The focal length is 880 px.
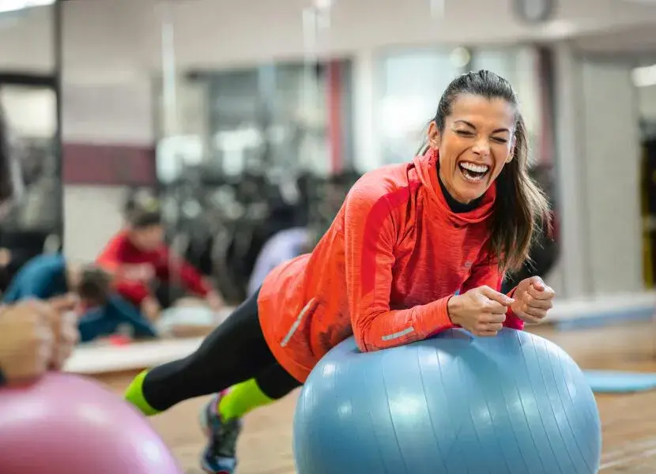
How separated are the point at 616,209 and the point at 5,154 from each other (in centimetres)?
783

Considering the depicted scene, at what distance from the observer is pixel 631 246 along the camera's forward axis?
30.9ft

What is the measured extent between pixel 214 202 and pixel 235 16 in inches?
62.5

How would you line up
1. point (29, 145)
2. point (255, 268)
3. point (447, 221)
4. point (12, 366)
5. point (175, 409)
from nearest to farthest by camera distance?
point (12, 366) → point (447, 221) → point (175, 409) → point (29, 145) → point (255, 268)

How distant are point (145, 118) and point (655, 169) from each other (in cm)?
617

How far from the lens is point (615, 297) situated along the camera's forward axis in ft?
30.2

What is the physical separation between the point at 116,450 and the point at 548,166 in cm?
792

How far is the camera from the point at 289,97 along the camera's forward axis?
771 centimetres

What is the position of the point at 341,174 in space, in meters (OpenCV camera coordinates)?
(0.12, -0.53, 7.45)

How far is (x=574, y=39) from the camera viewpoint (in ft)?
29.3

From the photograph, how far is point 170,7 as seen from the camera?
7078mm

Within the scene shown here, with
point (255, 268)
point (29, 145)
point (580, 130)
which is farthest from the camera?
point (580, 130)

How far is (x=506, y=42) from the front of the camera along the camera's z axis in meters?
8.71

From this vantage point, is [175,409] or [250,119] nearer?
[175,409]

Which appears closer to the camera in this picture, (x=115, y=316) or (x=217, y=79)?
(x=115, y=316)

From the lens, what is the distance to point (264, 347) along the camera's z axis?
217cm

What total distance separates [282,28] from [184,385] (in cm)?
577

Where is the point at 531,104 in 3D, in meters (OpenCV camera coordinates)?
(2.07, -1.34, 8.90)

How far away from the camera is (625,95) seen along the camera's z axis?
9.35 meters

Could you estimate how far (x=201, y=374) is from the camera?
7.16 ft

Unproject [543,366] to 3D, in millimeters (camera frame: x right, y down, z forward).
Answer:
(441, 266, 1794)

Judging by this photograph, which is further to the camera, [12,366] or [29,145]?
[29,145]

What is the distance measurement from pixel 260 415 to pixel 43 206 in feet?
9.69
